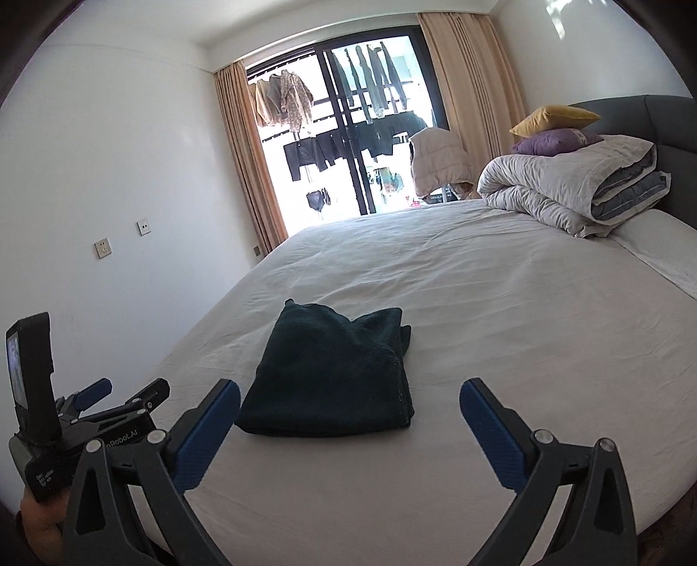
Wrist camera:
The white-sheeted bed at column 501, row 305 is it farther from camera than the surface at column 477, row 244? (Y/N)
N
How far does the surface at column 331, row 440 lie from the point of view of this shot in millimeters? Leave out the unit.
329
Which is farther away in this picture, the surface at column 326, row 163 or the dark green folded fleece garment?
surface at column 326, row 163
Work out how far the surface at column 120, row 328 is from the surface at column 271, row 445. (Unit: millimeters) Leave out the unit.
1380
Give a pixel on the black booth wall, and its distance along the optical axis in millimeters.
can't see any black booth wall
